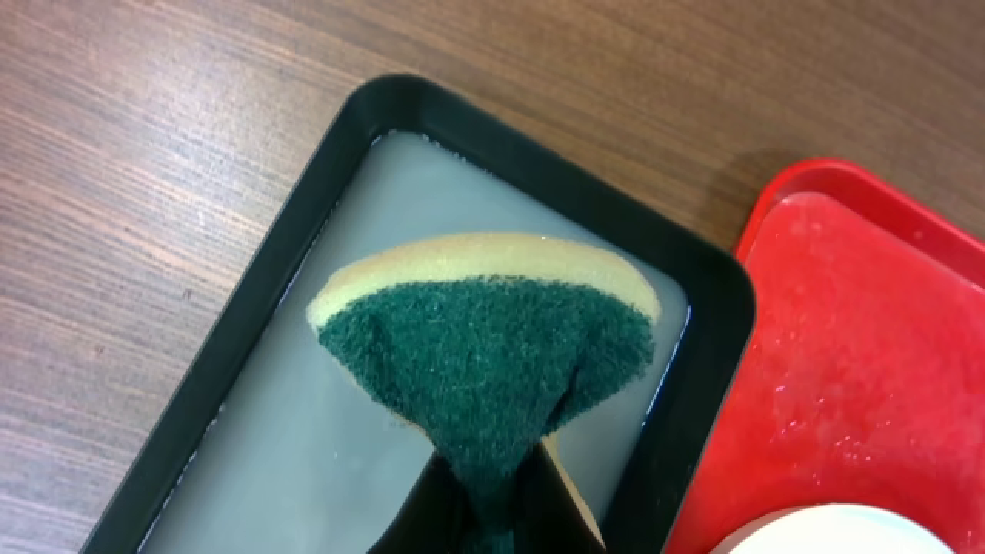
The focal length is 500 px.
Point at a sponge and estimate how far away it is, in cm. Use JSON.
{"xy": [487, 328], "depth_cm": 7.1}
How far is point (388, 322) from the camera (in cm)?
7.3
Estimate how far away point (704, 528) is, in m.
0.238
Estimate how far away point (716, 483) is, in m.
0.241
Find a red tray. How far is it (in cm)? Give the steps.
Pixel: (850, 425)
Opposite edges: (825, 160), (825, 502)
Span in the image = 502 - 160 = 342 px
Physical span ≈ 17.4 cm
Depth = focal length · physical span / span in the image = 500 · 17.4 / 342 = 25.4 cm
